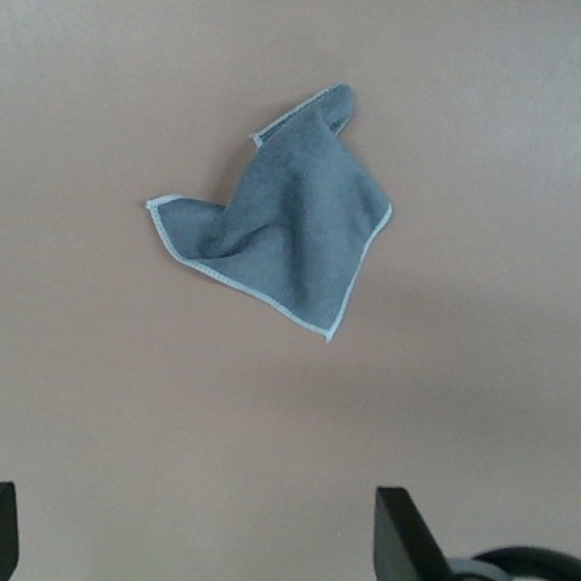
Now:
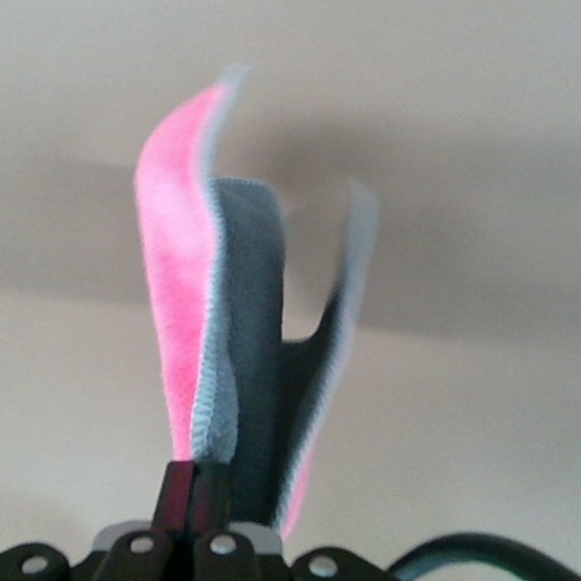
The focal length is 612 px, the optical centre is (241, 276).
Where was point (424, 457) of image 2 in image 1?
[149, 440]
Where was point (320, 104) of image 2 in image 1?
[57, 115]
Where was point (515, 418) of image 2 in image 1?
[225, 405]
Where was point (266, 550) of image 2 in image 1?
on the gripper
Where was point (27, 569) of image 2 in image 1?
on the gripper
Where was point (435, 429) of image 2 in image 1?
[157, 412]
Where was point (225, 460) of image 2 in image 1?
moved
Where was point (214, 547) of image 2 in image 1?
on the gripper
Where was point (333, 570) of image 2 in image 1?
on the gripper
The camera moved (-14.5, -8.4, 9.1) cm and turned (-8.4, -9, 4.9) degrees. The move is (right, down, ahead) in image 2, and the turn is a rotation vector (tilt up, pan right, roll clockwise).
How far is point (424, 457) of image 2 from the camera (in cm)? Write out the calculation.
Match in image 1: (149, 440)
Lens distortion: small
With the camera's turn undone = (149, 440) rotated by (8.4, 9, -4.9) degrees = (257, 349)
Parallax in x = 257 - 424 = -167 px
Pixels from centre = 257 - 241 = 16 px
Depth = (focal length * move right - pixels from centre * move ahead) / parallax = (612 * (-14.5) - 16 * 9.1) / (-167) = (-8874 - 145.6) / (-167) = -9019.6 / (-167) = 54.0 cm
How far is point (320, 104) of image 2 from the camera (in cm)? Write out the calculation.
Match in image 1: (57, 115)
Lens distortion: small
With the camera's turn undone = (57, 115) rotated by (8.4, 9, -4.9) degrees = (135, 35)
Parallax in x = 135 - 320 = -185 px
Pixels from centre = 135 - 241 = -106 px
Depth = (focal length * move right - pixels from centre * move ahead) / parallax = (612 * (-14.5) - (-106) * 9.1) / (-185) = (-8874 - (-964.6)) / (-185) = -7909.4 / (-185) = 42.8 cm
